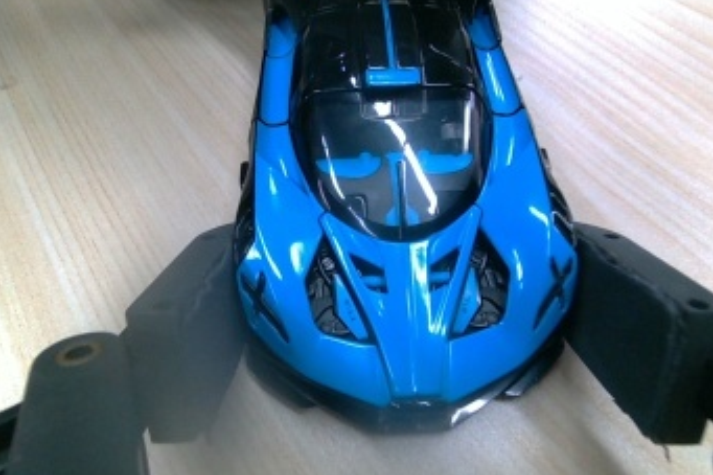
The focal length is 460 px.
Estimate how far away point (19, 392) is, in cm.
9.8
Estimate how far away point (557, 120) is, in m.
0.135
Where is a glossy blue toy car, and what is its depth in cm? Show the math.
Pixel: (404, 254)
Endpoints: (241, 201), (563, 201)
Size in pixels = 563 - 241 = 322 px
Physical size: about 5.8 cm
Depth = focal length * physical size / size in pixels = 460 * 5.8 / 322 = 8.3 cm
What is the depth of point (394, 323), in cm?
7.4
